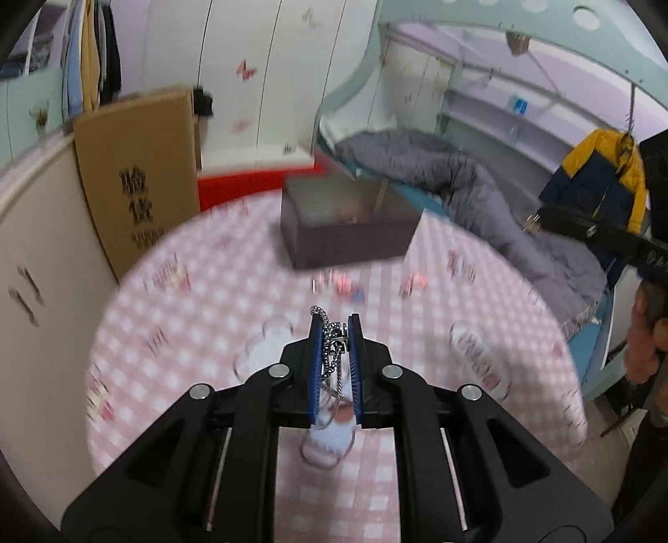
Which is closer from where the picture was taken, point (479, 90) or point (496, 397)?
point (496, 397)

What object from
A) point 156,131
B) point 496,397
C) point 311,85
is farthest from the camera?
point 311,85

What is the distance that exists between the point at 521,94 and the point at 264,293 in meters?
2.126

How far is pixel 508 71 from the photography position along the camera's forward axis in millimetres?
1228

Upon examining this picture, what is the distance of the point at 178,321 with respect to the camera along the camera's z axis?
0.197 metres

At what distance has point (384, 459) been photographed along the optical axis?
0.143 metres

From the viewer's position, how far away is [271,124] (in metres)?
1.423

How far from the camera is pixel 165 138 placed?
0.629 m

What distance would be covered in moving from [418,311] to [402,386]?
20.2 cm

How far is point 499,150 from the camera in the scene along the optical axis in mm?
1540

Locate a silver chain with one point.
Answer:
(334,346)

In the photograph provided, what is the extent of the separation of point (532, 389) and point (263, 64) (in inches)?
66.81

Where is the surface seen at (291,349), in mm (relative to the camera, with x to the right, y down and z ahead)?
(-18, 36, 98)

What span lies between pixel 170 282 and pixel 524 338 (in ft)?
1.361

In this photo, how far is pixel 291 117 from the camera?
4.766 feet

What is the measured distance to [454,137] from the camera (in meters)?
1.910

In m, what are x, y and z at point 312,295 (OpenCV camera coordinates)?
(-0.023, 0.036, 0.255)

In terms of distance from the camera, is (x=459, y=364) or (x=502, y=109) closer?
(x=459, y=364)
